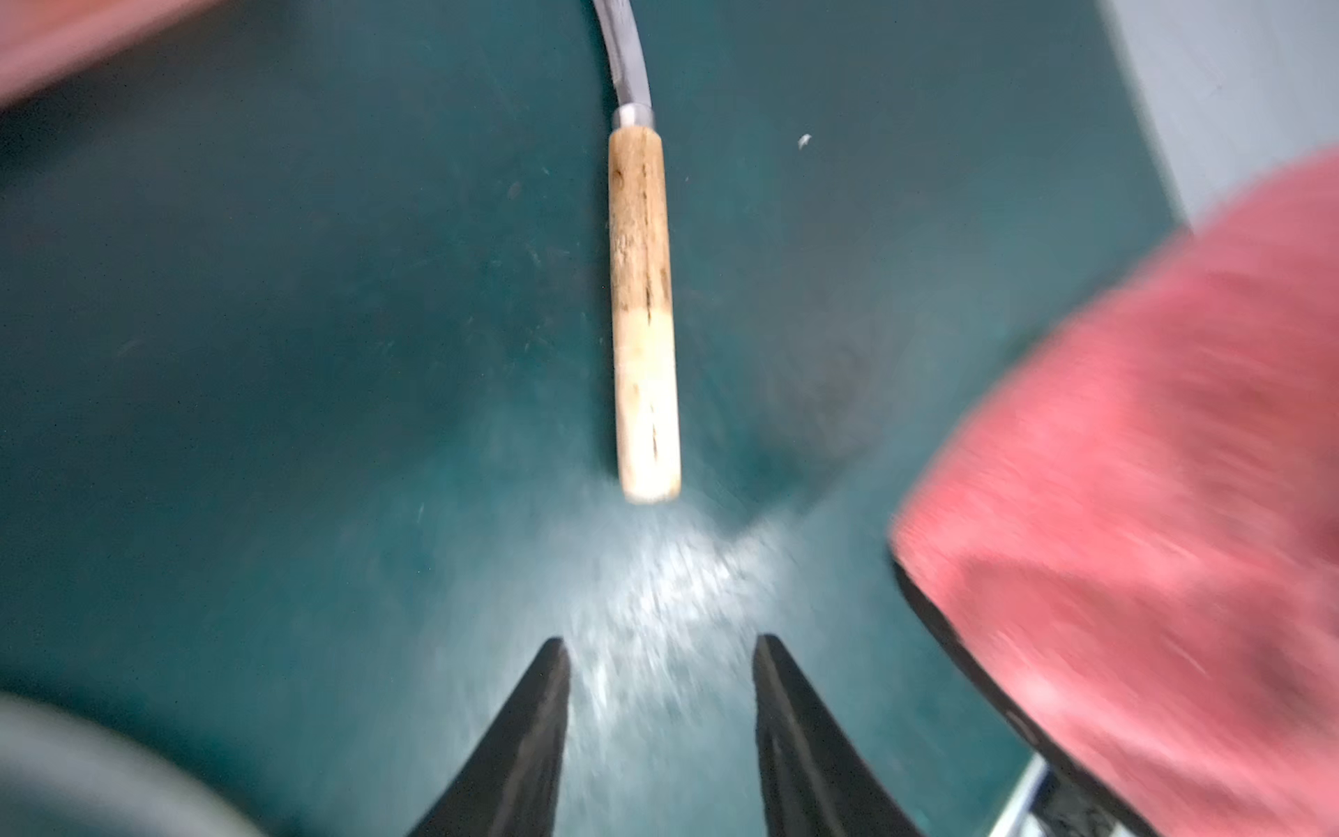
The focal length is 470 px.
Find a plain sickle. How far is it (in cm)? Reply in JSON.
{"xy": [642, 305], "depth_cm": 16.4}
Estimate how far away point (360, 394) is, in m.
0.151
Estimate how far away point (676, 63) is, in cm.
19.1
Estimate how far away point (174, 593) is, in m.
0.134
